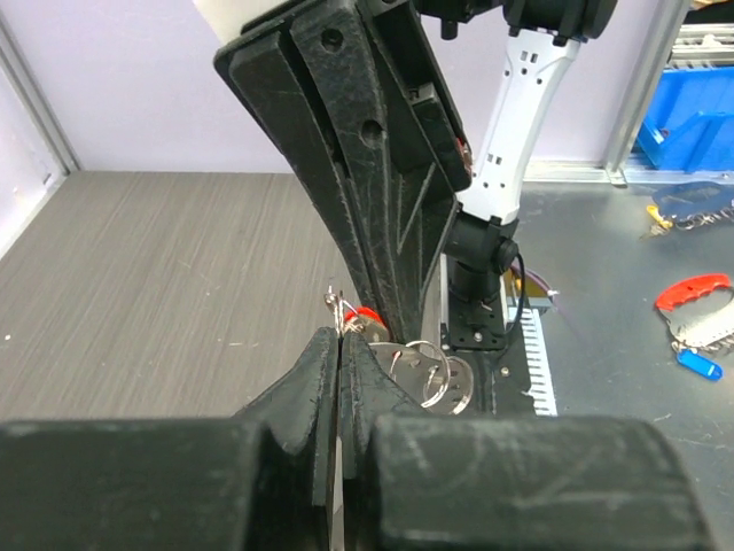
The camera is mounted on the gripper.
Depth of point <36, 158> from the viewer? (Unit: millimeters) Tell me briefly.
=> The z-distance from the camera to point <36, 158> is 888 millimeters.
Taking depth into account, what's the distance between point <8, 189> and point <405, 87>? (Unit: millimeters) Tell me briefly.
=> Measured in 3D, the distance from point <8, 189> to point <405, 87> is 907 millimeters.
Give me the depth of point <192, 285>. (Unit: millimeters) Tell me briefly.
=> The distance between the lens and point <192, 285> is 723 millimeters.
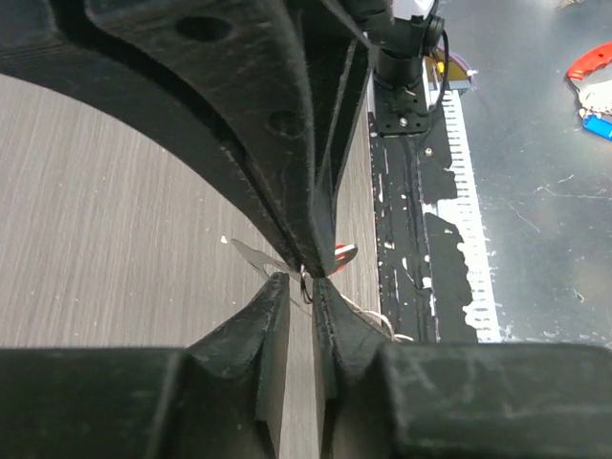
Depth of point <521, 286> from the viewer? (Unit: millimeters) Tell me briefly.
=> The z-distance from the camera to point <521, 286> is 469 millimeters.
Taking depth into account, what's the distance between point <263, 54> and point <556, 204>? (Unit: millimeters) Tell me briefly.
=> Measured in 3D, the distance from point <263, 54> to point <556, 204> is 541 millimeters.
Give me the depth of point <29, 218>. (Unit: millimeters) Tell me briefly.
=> The distance between the lens and point <29, 218> is 562 millimeters.
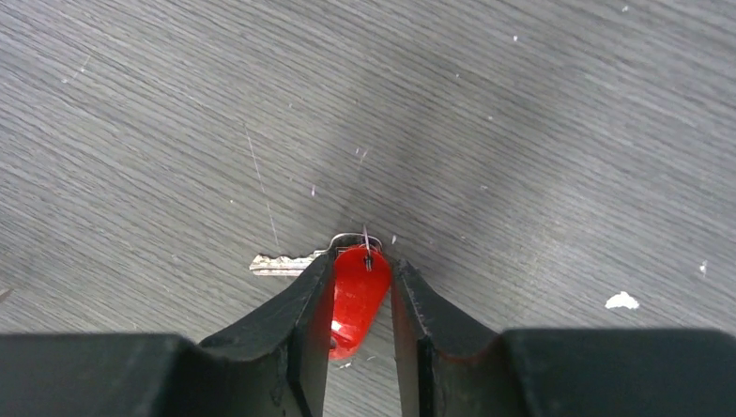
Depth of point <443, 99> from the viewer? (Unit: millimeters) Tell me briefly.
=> The z-distance from the camera to point <443, 99> is 138 millimeters.
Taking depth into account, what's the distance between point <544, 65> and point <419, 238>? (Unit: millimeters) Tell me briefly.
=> Measured in 3D, the distance from point <544, 65> to point <419, 238> is 71 millimeters.
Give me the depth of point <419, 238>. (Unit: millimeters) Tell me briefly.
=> The distance between the lens and point <419, 238> is 148 millimeters.
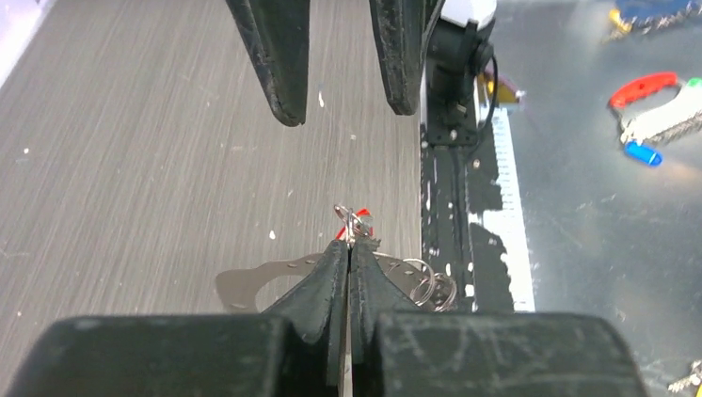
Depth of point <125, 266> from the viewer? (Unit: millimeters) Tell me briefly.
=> The z-distance from the camera to point <125, 266> is 519 millimeters.
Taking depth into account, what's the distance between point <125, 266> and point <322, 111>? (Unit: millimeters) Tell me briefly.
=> Measured in 3D, the distance from point <125, 266> to point <322, 111> is 346 millimeters.
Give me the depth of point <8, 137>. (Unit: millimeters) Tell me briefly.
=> The distance between the lens and point <8, 137> is 635 millimeters.
